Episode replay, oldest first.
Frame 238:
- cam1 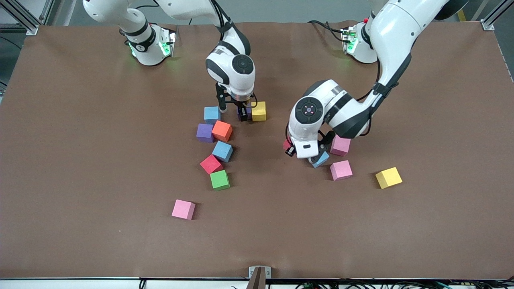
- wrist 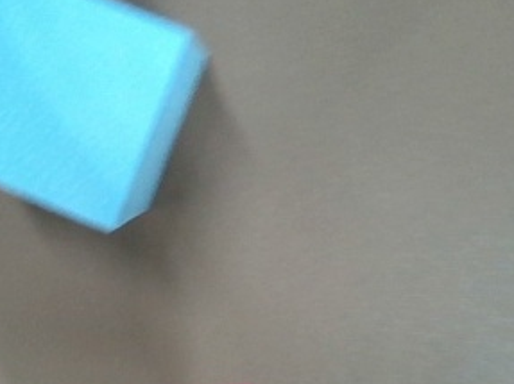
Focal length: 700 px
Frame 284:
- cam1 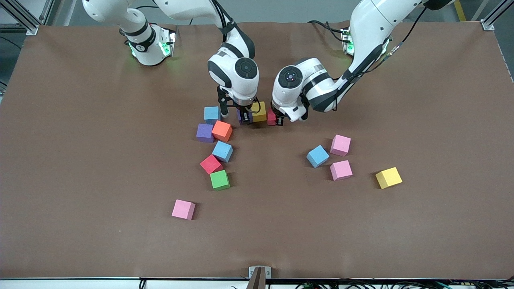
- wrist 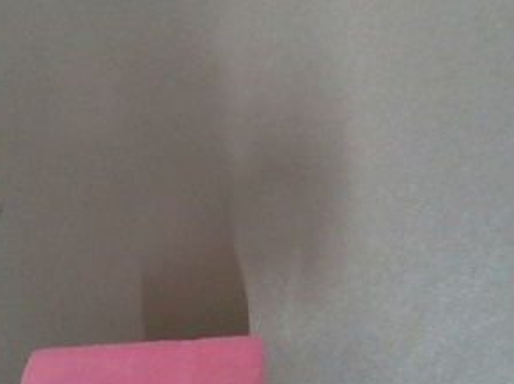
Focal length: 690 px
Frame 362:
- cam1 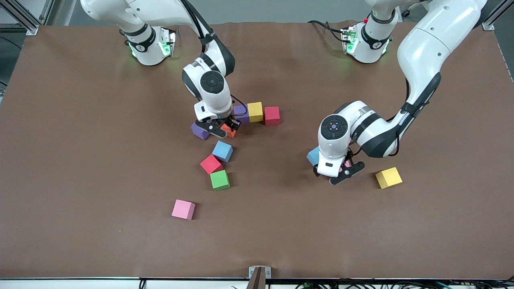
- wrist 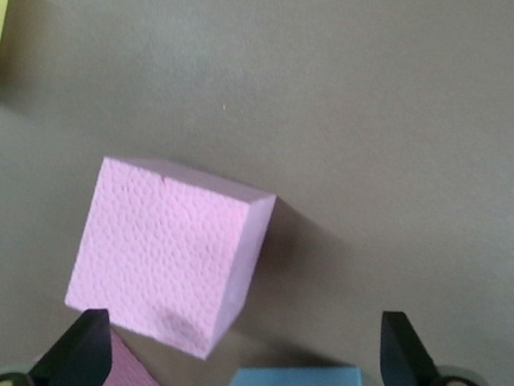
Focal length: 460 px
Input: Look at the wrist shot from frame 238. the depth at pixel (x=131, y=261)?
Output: approx. 25.5 centimeters
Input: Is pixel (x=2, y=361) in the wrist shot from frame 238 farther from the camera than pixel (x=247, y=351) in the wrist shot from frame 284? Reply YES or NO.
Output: YES
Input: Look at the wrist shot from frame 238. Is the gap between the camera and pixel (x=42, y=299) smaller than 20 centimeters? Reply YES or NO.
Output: NO
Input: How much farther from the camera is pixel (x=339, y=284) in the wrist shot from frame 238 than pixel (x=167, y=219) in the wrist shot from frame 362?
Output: 8.1 centimeters
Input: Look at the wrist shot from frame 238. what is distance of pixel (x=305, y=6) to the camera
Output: approx. 24.7 centimeters
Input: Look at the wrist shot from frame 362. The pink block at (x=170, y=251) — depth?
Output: approx. 17.4 centimeters
